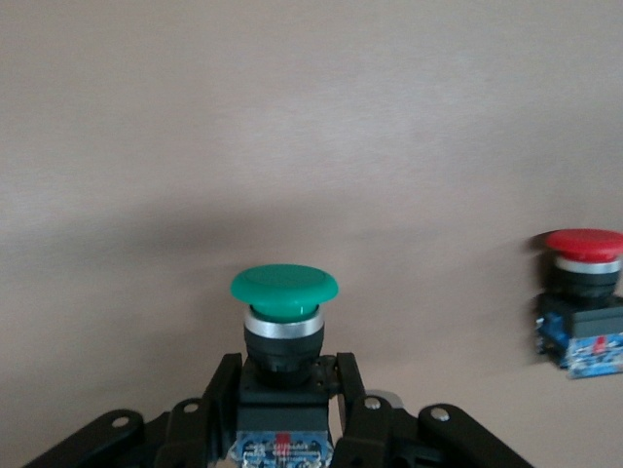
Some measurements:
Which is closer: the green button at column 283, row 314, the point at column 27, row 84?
the green button at column 283, row 314

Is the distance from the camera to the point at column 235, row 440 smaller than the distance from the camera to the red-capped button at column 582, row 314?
yes

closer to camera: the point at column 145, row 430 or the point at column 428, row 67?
the point at column 145, row 430

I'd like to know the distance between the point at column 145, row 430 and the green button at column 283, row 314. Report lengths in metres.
0.053 m

